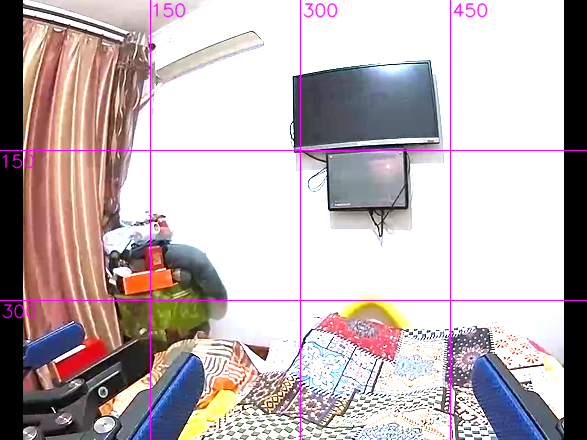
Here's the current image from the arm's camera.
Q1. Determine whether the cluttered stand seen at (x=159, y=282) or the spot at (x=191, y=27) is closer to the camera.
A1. The cluttered stand seen at (x=159, y=282)

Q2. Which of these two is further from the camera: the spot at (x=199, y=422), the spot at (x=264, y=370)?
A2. The spot at (x=264, y=370)

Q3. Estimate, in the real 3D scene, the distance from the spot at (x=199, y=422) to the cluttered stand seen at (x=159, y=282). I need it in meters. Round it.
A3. Around 1.2 m

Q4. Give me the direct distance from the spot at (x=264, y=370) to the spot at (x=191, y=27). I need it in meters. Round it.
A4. Around 2.2 m

